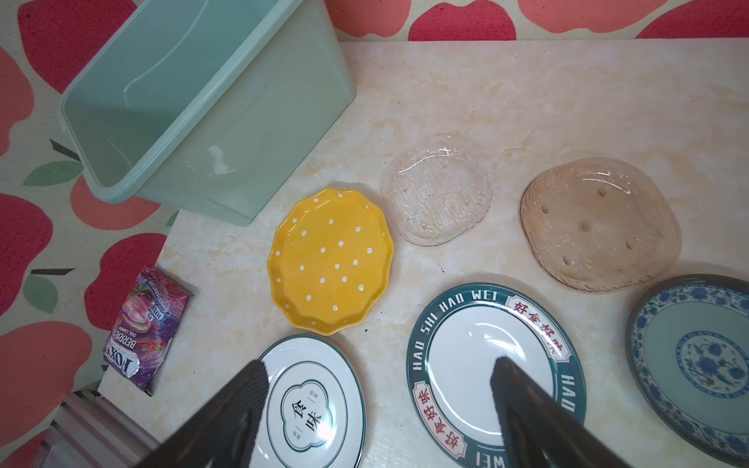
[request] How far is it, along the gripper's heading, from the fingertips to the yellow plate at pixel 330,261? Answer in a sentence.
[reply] The gripper's remaining advance to be level with the yellow plate at pixel 330,261 is 259 millimeters.
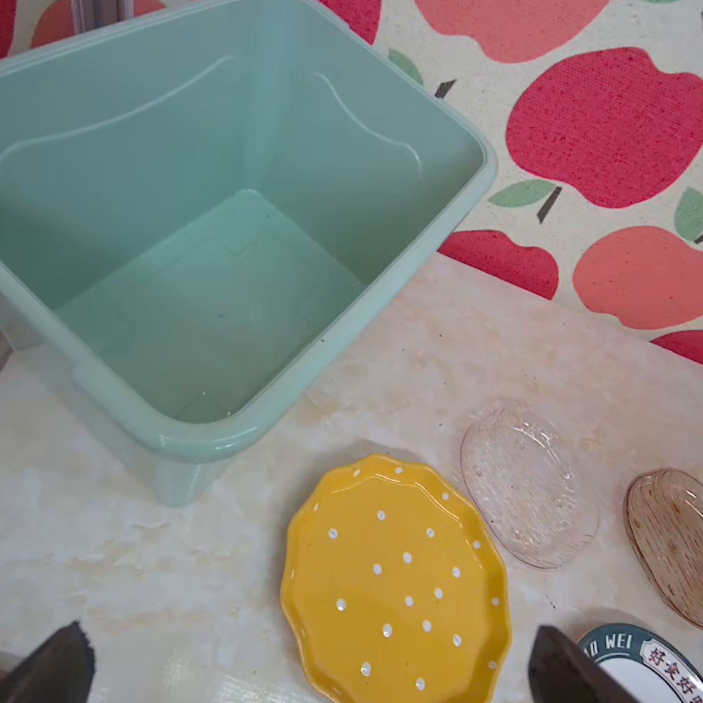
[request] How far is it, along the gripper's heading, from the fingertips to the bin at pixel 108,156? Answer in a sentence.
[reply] The gripper's remaining advance to be level with the bin at pixel 108,156 is 347 millimeters.
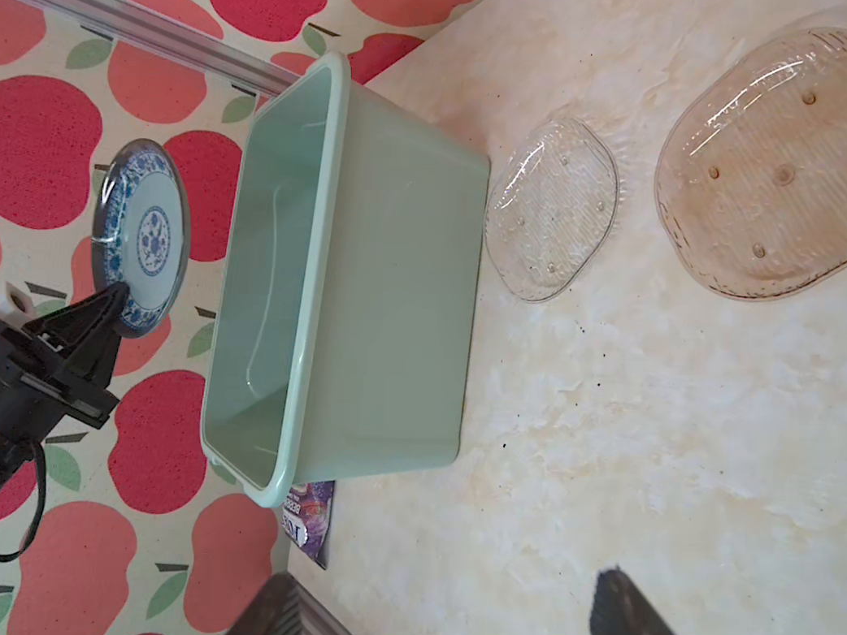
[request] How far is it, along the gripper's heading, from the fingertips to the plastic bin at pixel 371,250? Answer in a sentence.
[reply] The gripper's remaining advance to be level with the plastic bin at pixel 371,250 is 373 millimeters.
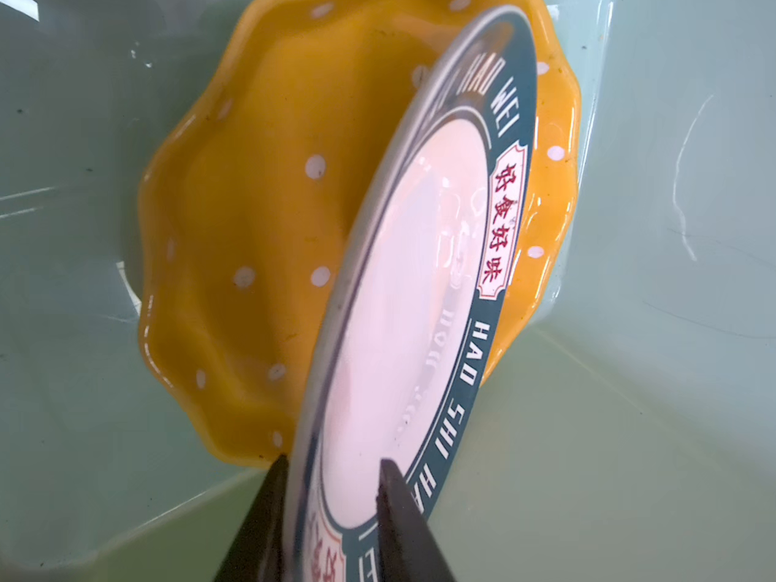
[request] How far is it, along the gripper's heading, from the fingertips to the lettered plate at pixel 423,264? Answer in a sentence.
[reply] The gripper's remaining advance to be level with the lettered plate at pixel 423,264 is 51 millimeters.
